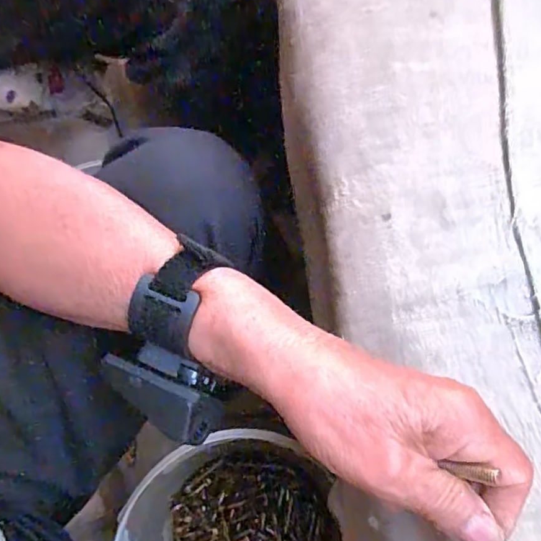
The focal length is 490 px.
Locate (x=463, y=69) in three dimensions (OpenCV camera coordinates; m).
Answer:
(0.128, -0.131, 0.333)

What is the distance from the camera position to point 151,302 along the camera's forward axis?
9.60 inches

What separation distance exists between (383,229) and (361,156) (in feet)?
0.175

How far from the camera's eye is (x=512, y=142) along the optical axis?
306 mm

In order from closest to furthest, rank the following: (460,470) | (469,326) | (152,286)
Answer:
(460,470) < (152,286) < (469,326)

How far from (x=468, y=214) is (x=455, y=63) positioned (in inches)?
4.25

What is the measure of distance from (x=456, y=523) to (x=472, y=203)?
189mm

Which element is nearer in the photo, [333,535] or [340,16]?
[340,16]

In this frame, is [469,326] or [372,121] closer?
[469,326]

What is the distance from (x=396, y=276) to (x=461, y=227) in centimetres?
5.2

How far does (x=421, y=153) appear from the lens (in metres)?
0.314

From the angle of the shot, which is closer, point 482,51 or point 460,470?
point 460,470

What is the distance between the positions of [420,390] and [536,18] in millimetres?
292

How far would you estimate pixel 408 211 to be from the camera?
0.984ft

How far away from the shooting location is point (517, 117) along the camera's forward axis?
0.316m

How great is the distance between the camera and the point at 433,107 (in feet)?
1.067

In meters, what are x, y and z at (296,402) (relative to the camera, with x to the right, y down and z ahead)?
(0.011, 0.058, 0.206)

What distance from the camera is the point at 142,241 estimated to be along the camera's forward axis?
260 mm

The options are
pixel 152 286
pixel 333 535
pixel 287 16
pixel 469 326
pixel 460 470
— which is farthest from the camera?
pixel 333 535

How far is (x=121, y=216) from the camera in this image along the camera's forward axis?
0.872 ft

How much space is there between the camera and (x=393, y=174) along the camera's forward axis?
1.017ft

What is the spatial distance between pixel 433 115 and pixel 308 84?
9.0cm

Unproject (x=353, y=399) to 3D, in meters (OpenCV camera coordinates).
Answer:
(0.035, 0.054, 0.199)
